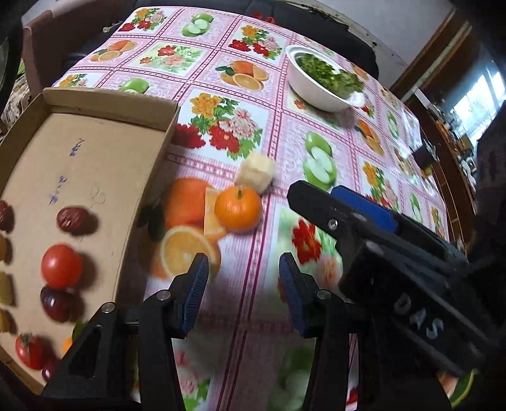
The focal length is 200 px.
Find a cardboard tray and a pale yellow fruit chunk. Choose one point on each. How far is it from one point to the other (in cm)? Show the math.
Cardboard tray: pixel (125, 176), depth ≈ 14.3 cm
Pale yellow fruit chunk: pixel (255, 172), depth ≈ 15.3 cm
Gap across the image ≈ 11.0 cm
Depth gap = 15.3 − 14.3 = 1.0 cm
Distance = √(gap across the image² + depth gap²) = √(11.0² + 1.0²) = 11.0 cm
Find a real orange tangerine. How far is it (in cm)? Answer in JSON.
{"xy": [238, 209], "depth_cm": 13.6}
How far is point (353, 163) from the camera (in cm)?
23.9
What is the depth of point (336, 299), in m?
0.072
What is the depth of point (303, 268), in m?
0.162
